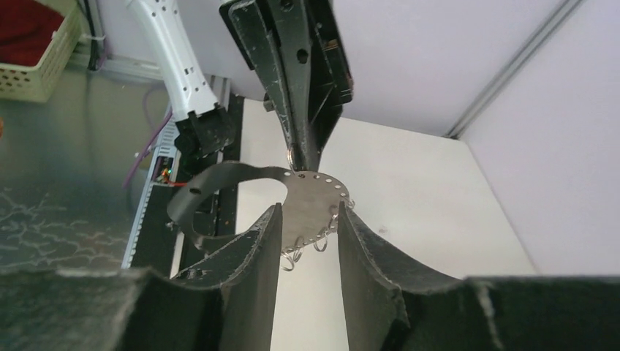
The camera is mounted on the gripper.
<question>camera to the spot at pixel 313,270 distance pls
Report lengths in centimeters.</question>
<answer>It's 56.6 centimeters away.</answer>
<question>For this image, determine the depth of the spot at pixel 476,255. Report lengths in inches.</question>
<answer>Approximately 28.1 inches.</answer>
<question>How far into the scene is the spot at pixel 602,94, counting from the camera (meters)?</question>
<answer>The depth is 0.658 meters.</answer>
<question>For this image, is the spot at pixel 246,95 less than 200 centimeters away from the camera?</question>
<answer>Yes.</answer>
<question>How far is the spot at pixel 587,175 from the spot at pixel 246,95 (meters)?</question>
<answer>My estimate is 0.822 meters.</answer>
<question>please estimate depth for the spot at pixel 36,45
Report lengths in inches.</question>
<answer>It's roughly 25.1 inches from the lens.</answer>
